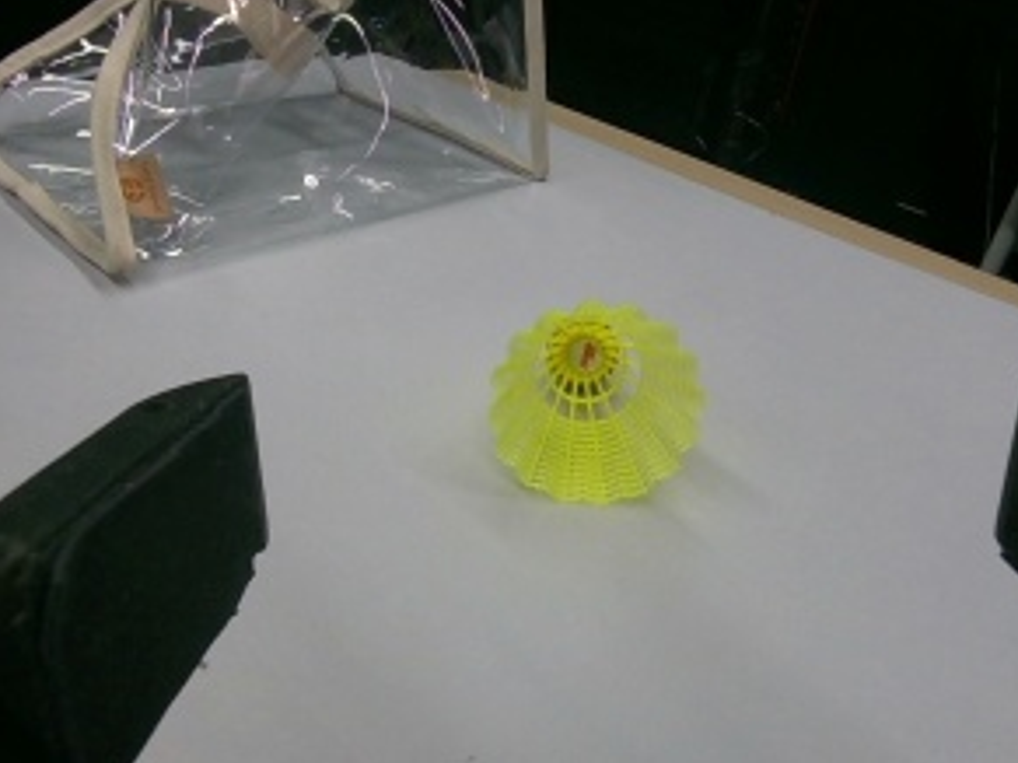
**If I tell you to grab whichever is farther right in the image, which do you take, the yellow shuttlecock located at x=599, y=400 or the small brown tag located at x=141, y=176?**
The yellow shuttlecock.

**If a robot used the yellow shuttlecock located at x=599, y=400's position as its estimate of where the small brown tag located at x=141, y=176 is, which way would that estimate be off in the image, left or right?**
Right.

